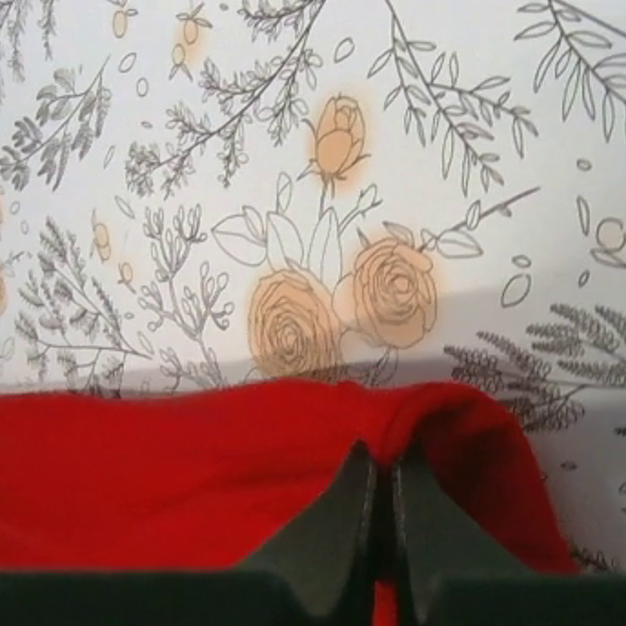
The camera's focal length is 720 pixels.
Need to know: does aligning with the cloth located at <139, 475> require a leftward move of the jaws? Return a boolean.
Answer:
True
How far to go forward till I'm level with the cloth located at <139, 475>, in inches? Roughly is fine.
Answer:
2 in
